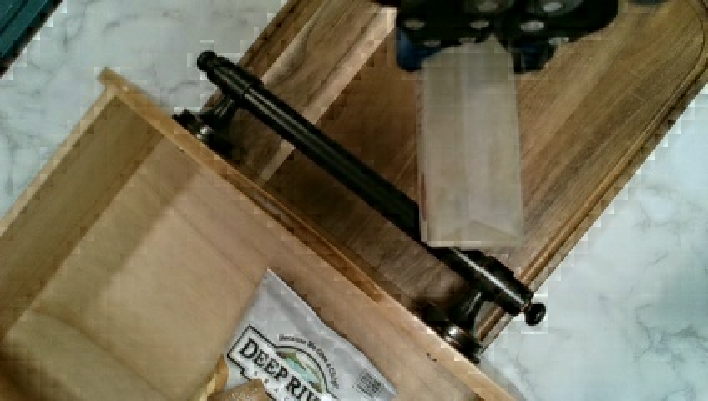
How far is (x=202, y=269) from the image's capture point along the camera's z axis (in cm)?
42.9

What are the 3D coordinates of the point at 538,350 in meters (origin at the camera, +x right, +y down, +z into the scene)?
(0.139, 0.122, 0.408)

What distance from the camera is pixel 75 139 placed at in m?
0.36

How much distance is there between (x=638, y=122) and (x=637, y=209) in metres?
0.07

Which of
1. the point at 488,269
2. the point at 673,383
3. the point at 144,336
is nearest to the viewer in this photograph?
the point at 488,269

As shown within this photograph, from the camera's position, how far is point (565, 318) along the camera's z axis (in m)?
0.41

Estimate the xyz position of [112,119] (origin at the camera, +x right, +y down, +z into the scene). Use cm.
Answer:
(-18.2, -5.5, 37.8)

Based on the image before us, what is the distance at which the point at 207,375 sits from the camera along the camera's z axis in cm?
41.5

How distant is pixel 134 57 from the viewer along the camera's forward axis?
0.49m

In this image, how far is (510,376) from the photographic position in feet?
1.34

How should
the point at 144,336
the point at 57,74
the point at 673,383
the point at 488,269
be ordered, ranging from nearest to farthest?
the point at 488,269
the point at 673,383
the point at 144,336
the point at 57,74

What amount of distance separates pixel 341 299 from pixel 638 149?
26.0 centimetres

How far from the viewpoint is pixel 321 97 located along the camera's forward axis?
447mm

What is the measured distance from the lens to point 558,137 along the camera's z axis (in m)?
0.41

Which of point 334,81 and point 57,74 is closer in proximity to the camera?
point 334,81

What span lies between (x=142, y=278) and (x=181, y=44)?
22.0 centimetres

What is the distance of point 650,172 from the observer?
1.353ft

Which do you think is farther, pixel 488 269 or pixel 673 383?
pixel 673 383

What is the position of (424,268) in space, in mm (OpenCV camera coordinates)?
(51, 59, 415)

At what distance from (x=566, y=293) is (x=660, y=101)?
16.6 cm

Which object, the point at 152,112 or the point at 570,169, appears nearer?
the point at 152,112

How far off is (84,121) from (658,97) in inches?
16.85

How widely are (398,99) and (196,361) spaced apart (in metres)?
0.27
